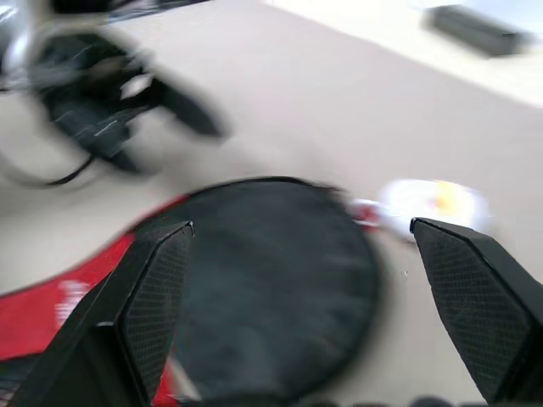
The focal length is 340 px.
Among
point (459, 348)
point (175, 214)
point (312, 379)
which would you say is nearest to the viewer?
point (459, 348)

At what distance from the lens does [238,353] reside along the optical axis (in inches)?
7.80

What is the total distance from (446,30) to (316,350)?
0.57 metres

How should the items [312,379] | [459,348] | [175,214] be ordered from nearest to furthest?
1. [459,348]
2. [312,379]
3. [175,214]

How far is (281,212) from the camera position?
263mm

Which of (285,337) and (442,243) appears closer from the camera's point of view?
(442,243)

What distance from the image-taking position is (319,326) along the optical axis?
0.20m

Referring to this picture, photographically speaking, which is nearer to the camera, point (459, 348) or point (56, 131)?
point (459, 348)

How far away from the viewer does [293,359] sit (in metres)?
0.19

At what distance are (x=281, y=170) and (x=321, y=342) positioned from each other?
0.16m

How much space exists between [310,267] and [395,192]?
108 millimetres

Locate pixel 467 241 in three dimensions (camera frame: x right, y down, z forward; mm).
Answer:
(47, 9, 77)

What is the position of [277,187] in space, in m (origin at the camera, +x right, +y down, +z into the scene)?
(0.009, -0.013, 0.278)

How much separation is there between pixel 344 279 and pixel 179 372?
0.12 meters

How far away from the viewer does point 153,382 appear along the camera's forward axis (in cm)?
7.0

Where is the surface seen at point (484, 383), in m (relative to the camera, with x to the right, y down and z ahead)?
(0.045, 0.038, 0.069)

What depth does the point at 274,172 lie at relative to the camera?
30.9cm

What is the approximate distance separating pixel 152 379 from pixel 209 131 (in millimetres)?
183

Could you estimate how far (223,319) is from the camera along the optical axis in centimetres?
21.2

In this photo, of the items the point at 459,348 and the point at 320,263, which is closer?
the point at 459,348

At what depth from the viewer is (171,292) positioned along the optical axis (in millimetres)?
83

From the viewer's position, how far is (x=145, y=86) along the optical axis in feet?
0.76

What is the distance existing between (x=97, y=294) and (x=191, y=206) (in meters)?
0.21
